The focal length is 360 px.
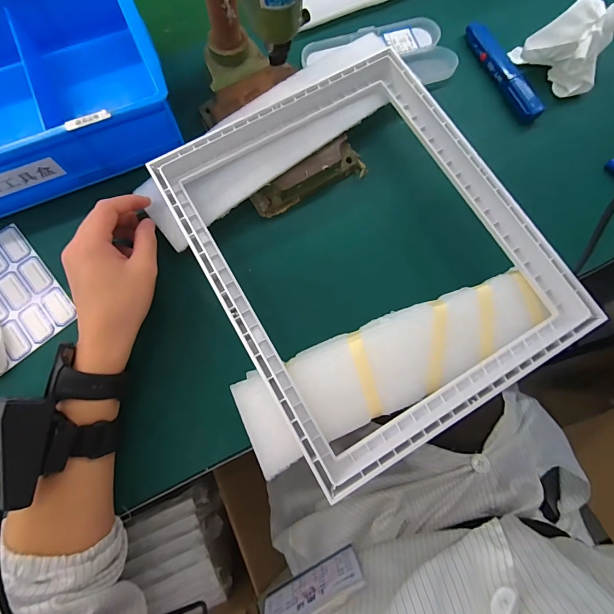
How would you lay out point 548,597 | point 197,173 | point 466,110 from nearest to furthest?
point 548,597
point 197,173
point 466,110

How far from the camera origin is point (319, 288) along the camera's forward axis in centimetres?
40.3

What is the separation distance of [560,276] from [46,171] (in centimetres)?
47.9

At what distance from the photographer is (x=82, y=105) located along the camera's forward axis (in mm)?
383

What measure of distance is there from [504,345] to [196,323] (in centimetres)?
28.4

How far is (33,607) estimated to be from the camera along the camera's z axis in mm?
254

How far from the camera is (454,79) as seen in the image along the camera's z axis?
1.419ft

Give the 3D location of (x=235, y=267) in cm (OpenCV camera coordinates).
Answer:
(-7.4, -4.2, 36.7)

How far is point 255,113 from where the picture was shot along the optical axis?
13.06 inches

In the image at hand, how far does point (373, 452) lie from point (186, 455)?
6.56 inches

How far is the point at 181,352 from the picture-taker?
351 mm

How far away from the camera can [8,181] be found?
1.052 ft

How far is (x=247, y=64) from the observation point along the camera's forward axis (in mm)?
375

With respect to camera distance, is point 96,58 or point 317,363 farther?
point 96,58

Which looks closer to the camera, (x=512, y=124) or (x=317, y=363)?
(x=317, y=363)

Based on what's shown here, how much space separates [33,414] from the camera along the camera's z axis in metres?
0.253

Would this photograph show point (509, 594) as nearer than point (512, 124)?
Yes

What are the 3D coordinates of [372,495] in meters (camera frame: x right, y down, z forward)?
(0.074, 0.214, 0.446)

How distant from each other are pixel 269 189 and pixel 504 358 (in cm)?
27.1

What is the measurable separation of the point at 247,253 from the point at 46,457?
232 mm

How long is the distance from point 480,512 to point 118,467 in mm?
371

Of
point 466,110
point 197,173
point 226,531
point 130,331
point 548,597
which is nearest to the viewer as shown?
point 548,597

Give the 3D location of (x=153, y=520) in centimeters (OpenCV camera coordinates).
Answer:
(-30.4, 41.4, 74.6)
